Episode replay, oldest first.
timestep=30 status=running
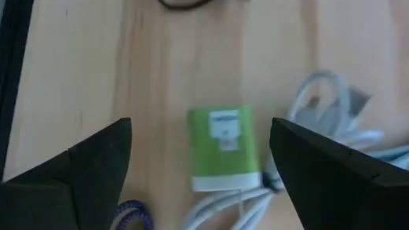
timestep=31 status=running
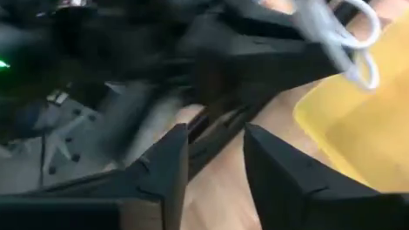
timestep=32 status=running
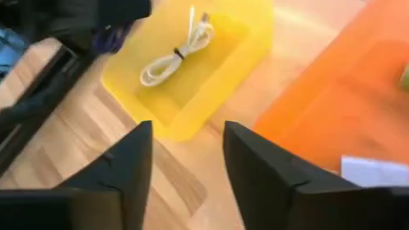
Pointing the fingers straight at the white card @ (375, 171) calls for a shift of 6 in right and 3 in down.
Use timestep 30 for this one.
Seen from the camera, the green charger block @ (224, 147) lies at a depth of 5 in.
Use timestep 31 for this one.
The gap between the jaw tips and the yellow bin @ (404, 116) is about 11 in.
